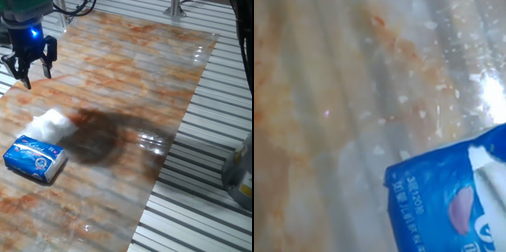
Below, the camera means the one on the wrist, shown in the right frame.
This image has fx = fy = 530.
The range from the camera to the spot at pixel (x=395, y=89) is 0.311 m.
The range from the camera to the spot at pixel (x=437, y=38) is 0.310 m.
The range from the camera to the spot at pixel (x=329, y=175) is 0.313 m.
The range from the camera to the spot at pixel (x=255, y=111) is 0.326 m.
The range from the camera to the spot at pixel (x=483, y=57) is 0.303 m.
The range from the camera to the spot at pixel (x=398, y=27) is 0.315 m.
